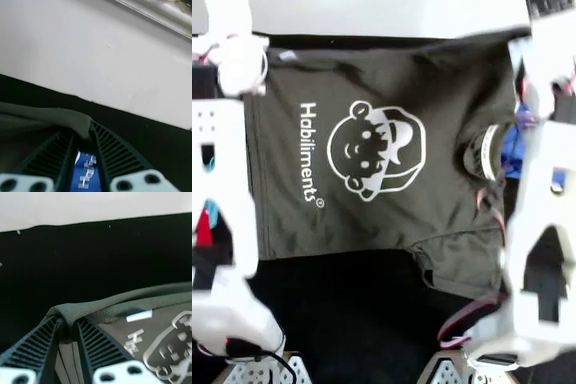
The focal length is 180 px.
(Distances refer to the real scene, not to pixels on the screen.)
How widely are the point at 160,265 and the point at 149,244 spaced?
1.41 inches

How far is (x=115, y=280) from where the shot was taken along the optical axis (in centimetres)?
26.5

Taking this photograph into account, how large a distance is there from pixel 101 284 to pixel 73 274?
0.042m

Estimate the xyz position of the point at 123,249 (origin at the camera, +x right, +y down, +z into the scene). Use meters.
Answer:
(0.040, -0.057, 0.267)

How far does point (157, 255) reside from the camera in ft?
0.914

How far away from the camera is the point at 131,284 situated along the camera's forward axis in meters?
0.271

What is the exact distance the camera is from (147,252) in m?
0.275

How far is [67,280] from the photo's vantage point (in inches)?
9.88

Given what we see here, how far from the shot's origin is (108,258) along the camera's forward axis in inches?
10.33

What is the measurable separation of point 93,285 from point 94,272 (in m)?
0.018

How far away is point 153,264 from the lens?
277 mm

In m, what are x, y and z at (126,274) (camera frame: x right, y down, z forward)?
(0.044, -0.019, 0.269)

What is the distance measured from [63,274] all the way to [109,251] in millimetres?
73

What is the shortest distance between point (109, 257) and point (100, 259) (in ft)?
0.045

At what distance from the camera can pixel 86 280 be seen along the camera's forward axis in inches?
10.08

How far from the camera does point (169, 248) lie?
0.283 metres

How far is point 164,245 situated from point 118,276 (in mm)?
86

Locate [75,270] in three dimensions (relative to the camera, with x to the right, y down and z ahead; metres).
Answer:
(-0.029, -0.025, 0.253)
